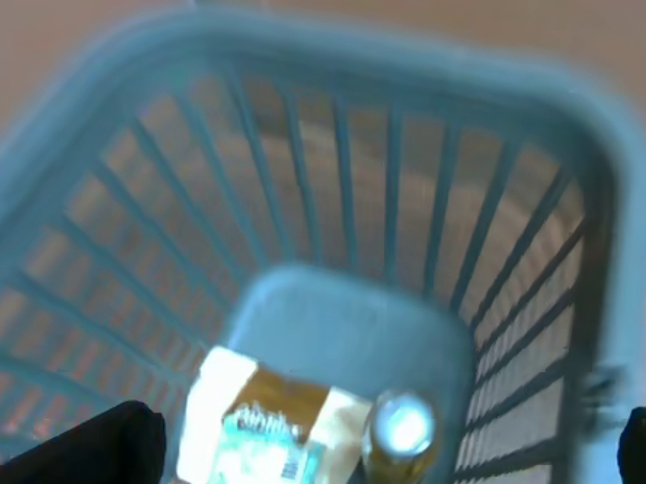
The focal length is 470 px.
(1) Find: distance between gripper tips and the silver-capped bottle at <400, 433>.
[A] 26 cm [B] 16 cm
Solution: [B]
(2) Find: distance between gripper tips and the brown packet at <234, 385>.
[A] 33 cm [B] 58 cm [C] 19 cm
Solution: [A]
(3) Find: distance between gripper tips and the grey basket at <351, 202>.
[A] 8 cm [B] 28 cm [C] 15 cm
Solution: [B]
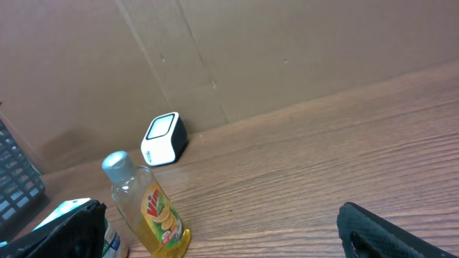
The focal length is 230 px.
(4) Find: distance between gripper tips and the bottle at <148, 212>.
[A] 34 cm [B] 9 cm [C] 22 cm [D] 14 cm
Solution: [C]
